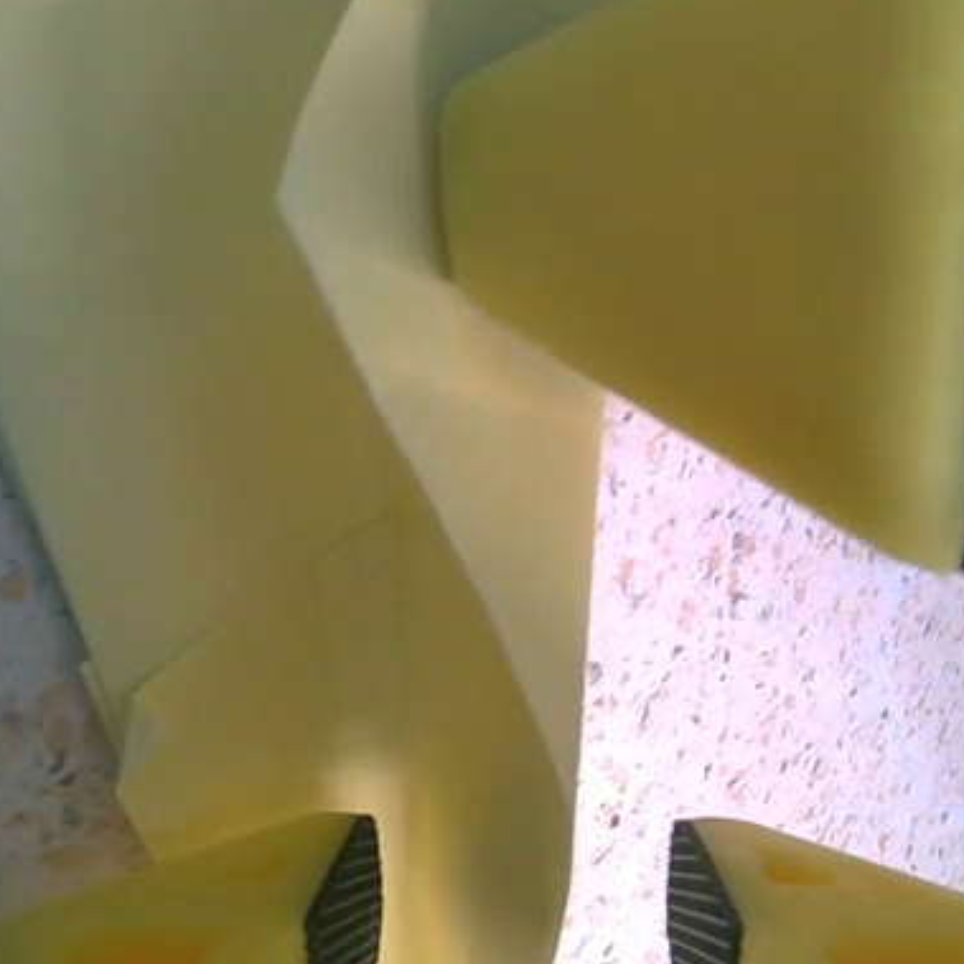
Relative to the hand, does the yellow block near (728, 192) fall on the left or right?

Hmm, right.

